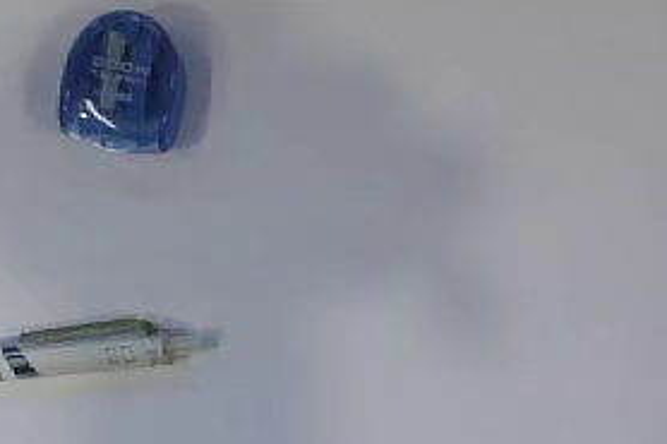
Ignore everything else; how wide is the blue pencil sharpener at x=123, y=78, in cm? Maybe 3.6 centimeters.
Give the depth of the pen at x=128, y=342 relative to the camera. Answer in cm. It's 36.2 centimeters away.
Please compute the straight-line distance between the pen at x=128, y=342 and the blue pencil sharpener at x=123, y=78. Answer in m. Around 0.079 meters, point to point.
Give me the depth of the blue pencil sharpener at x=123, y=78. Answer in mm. Close to 354 millimeters.
